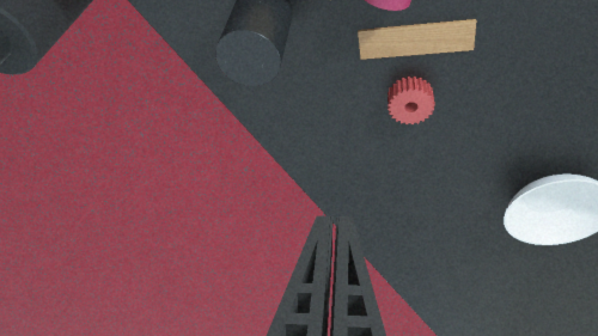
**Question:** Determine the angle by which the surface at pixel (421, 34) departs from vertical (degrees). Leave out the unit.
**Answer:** 90

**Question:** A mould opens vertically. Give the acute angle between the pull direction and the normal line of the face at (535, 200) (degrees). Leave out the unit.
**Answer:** 0

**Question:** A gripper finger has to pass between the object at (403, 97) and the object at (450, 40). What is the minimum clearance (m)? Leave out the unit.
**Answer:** 0.028

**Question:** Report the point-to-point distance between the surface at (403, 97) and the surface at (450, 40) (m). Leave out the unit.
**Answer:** 0.074

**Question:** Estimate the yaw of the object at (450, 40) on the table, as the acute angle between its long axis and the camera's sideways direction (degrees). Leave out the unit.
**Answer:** 11

